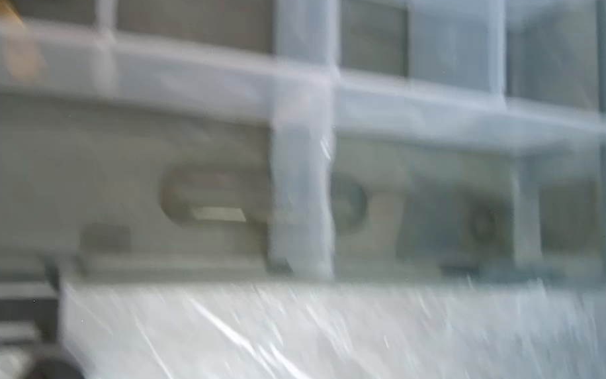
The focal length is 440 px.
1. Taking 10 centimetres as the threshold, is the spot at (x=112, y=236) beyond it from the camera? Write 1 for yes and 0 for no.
1
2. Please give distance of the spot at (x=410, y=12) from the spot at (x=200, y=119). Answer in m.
Just about 0.123 metres.
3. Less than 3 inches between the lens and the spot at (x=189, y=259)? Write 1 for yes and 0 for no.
0
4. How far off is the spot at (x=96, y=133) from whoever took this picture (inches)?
The camera is 6.7 inches from the spot at (x=96, y=133).
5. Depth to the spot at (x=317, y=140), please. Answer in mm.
The depth is 155 millimetres.
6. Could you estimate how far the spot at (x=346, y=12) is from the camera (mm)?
I'd say 224 millimetres.
